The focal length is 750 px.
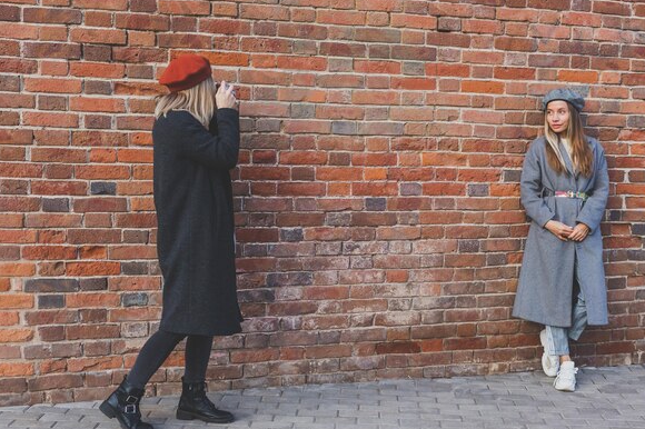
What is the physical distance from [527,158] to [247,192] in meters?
1.85

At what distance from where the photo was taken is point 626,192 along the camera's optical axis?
17.2 feet

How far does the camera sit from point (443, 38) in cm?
487

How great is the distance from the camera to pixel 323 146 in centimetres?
474

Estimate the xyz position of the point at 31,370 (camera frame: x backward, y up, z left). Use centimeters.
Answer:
(-441, -92, 171)

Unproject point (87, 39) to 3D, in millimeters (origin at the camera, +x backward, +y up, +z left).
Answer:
(-4343, 1013, 1361)

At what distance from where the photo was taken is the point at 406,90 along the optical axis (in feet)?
15.9

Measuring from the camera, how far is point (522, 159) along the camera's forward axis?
506 centimetres

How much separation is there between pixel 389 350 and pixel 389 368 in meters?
0.12

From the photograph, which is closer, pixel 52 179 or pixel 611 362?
pixel 52 179

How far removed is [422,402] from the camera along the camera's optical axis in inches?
178

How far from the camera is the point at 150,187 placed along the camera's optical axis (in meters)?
4.50

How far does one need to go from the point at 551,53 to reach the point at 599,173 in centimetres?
87

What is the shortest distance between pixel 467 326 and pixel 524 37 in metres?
1.97

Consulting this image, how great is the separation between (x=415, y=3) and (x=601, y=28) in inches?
52.6

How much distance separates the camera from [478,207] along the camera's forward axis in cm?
501

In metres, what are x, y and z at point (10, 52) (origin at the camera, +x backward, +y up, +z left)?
(-4.25, 0.92, 1.77)

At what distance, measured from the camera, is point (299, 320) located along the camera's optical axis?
15.8 feet

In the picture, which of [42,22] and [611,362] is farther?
[611,362]

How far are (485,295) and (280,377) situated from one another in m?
1.49
